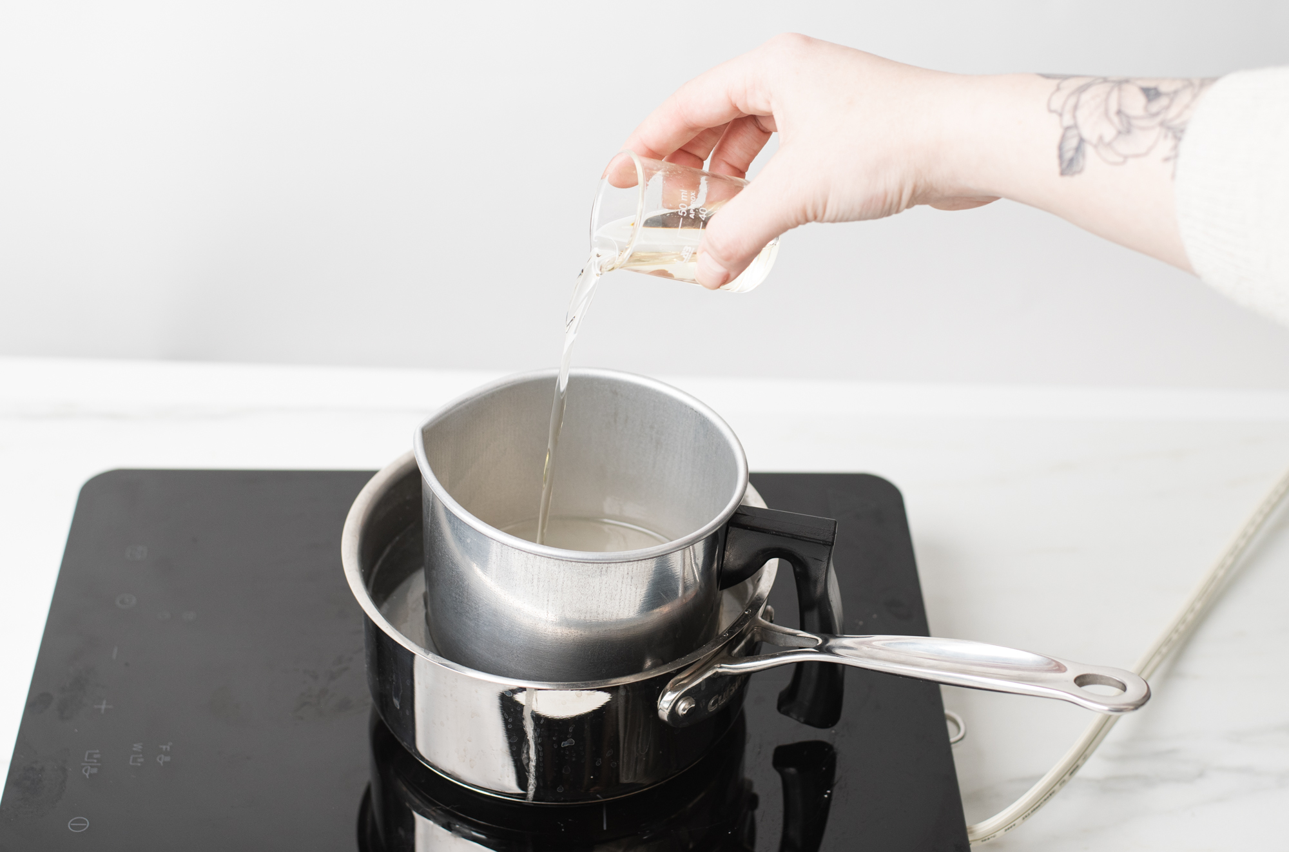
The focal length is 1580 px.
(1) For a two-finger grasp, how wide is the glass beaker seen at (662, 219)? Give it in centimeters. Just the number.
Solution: 4.3
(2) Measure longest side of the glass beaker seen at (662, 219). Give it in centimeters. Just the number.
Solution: 7.2
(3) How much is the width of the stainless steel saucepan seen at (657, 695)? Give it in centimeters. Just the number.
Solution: 13.9
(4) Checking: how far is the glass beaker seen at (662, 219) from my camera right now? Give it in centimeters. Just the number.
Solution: 60.6
